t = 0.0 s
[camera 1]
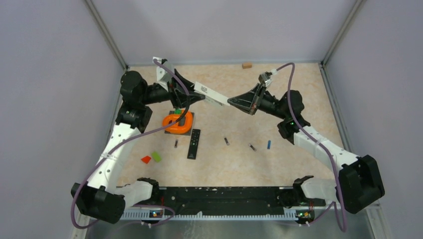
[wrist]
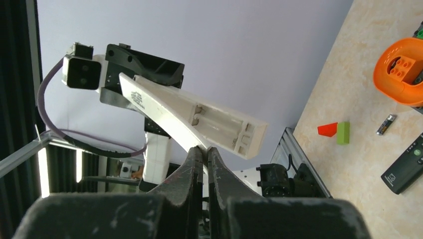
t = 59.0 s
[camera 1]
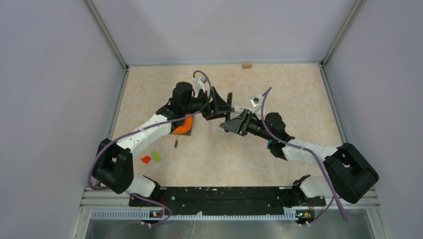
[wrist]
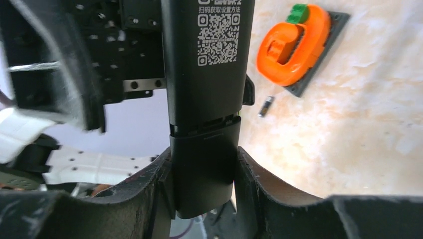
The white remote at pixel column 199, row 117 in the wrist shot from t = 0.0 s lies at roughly 18.4 cm from the camera.
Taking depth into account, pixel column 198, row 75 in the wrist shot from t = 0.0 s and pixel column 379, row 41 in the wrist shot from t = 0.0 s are 50.0 cm apart.
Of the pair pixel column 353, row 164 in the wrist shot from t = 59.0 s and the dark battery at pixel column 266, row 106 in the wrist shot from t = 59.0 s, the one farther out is the dark battery at pixel column 266, row 106 in the wrist shot from t = 59.0 s.
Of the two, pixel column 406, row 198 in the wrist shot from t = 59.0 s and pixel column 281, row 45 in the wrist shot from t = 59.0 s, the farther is pixel column 281, row 45 in the wrist shot from t = 59.0 s.
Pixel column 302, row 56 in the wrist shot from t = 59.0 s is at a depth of 31.7 cm.
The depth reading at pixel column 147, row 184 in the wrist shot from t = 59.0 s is 8.0 cm.
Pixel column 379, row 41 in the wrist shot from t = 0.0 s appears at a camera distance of 45.9 cm.
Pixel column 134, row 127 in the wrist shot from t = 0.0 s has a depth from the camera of 85.2 cm.
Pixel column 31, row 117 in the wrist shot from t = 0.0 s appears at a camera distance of 218.4 cm.
